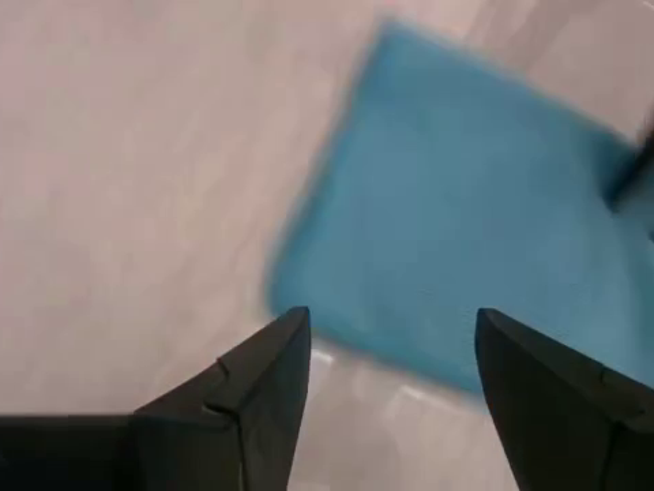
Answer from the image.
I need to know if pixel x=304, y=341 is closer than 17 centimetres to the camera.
Yep

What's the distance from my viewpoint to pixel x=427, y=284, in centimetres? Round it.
About 18 centimetres

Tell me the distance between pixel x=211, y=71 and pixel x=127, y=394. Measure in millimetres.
About 130 millimetres

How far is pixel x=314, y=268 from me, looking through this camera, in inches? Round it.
About 7 inches

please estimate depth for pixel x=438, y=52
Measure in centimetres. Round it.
About 22 centimetres

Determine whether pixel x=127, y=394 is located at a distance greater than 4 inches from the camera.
Yep

